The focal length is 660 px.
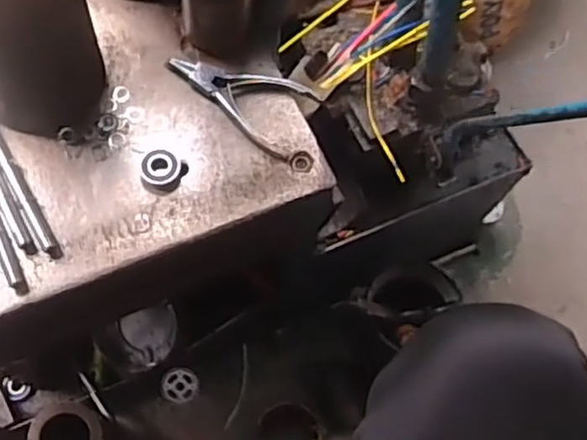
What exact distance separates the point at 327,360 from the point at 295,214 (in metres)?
0.214

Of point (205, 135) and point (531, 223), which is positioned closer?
point (205, 135)

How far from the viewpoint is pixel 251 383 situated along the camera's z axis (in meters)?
0.923

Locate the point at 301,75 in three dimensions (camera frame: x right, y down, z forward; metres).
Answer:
(0.006, -0.147, 0.685)

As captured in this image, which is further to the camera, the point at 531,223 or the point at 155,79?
the point at 531,223

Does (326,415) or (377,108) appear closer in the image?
(377,108)

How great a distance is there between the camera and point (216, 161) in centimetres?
56.6

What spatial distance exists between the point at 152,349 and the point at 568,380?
0.556 meters

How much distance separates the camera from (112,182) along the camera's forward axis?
21.58 inches

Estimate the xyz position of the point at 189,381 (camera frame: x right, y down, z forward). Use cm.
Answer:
(-14.4, 22.5, 90.0)

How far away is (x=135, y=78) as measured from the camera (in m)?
0.591

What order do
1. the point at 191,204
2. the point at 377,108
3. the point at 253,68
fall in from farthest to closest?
the point at 377,108
the point at 253,68
the point at 191,204

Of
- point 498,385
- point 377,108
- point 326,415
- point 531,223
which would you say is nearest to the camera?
point 498,385

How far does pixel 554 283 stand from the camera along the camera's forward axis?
3.411 feet

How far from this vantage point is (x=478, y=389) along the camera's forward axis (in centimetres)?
48.5

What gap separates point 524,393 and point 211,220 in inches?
10.52

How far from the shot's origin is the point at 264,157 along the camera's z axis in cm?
57.0

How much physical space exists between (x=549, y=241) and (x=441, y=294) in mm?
309

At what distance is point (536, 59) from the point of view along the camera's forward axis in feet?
3.913

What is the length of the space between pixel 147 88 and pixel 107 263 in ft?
0.554

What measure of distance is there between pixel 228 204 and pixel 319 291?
42.7 cm

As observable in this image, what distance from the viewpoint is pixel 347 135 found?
70.7cm

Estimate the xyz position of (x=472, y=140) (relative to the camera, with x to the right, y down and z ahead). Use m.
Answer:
(0.208, -0.092, 0.817)
